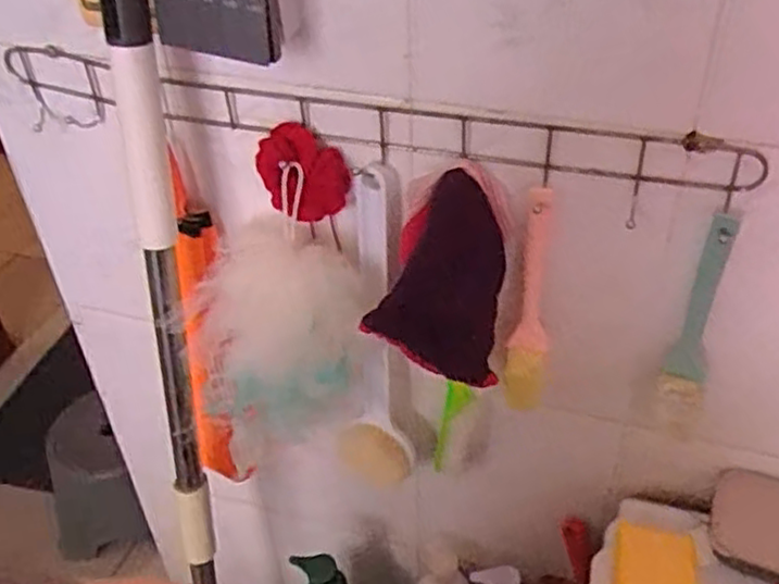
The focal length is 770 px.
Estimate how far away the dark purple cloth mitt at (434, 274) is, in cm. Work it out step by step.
Edge pixels: (467, 161), (467, 385)
True size ≈ 17.2 cm
Apparent size = 385 - 161 = 224 px
Distance from the camera = focal length × true size / apparent size = 770 × 17.2 / 224 = 59.1 cm
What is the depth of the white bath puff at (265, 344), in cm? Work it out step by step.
Edge pixels: (254, 217), (254, 466)
True size ≈ 21.7 cm
Apparent size = 466 - 217 = 249 px
Distance from the camera = focal length × true size / apparent size = 770 × 21.7 / 249 = 67.1 cm
